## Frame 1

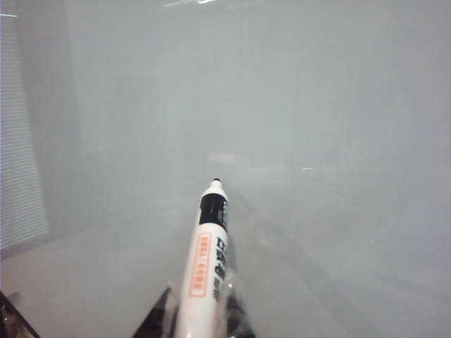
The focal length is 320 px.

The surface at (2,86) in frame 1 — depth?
The depth at the surface at (2,86) in frame 1 is 434mm.
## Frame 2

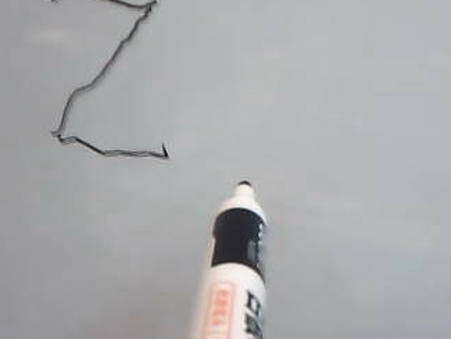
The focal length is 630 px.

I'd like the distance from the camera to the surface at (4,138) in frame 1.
Measured from the camera, the surface at (4,138) in frame 1 is 448mm away.
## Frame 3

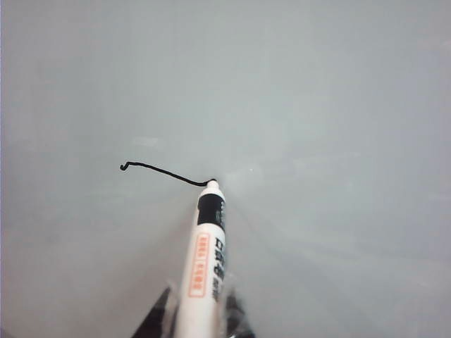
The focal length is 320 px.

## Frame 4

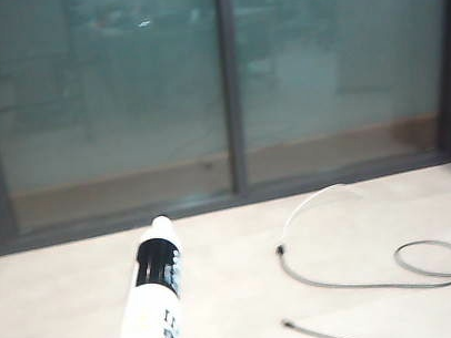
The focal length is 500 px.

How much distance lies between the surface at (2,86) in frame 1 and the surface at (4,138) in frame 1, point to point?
The actual distance between the surface at (2,86) in frame 1 and the surface at (4,138) in frame 1 is close to 71mm.
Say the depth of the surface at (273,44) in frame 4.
The surface at (273,44) in frame 4 is at a depth of 2215mm.
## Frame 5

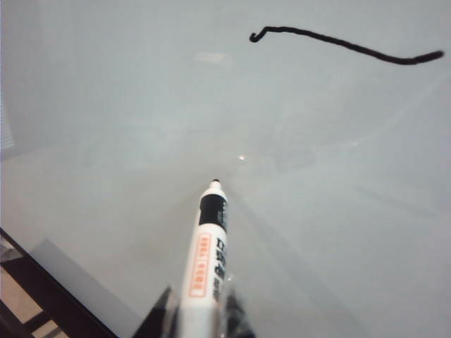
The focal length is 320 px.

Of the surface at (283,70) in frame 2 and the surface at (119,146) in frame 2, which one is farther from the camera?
Comparing how far the surface at (119,146) in frame 2 and the surface at (283,70) in frame 2 are from the camera, the farther is the surface at (119,146) in frame 2.
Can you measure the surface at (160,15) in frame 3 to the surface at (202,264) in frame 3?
A string stretched from the surface at (160,15) in frame 3 to the surface at (202,264) in frame 3 would measure 163mm.
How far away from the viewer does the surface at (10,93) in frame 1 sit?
The camera is separated from the surface at (10,93) in frame 1 by 434mm.
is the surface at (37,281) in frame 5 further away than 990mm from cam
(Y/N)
N
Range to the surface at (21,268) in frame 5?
The camera sees the surface at (21,268) in frame 5 at a depth of 511mm.
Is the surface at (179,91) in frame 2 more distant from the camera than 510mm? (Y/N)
N
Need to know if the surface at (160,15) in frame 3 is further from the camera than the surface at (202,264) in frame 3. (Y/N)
Y
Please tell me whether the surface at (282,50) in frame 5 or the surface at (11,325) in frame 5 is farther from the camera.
Comparing the surface at (11,325) in frame 5 and the surface at (282,50) in frame 5, the more distant object is the surface at (11,325) in frame 5.
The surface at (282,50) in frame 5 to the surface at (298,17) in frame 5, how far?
From the surface at (282,50) in frame 5 to the surface at (298,17) in frame 5 it is 16mm.
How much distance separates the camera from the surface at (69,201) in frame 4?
The surface at (69,201) in frame 4 is at a depth of 2114mm.
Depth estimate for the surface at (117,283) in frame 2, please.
Seen from the camera, the surface at (117,283) in frame 2 lies at a depth of 458mm.
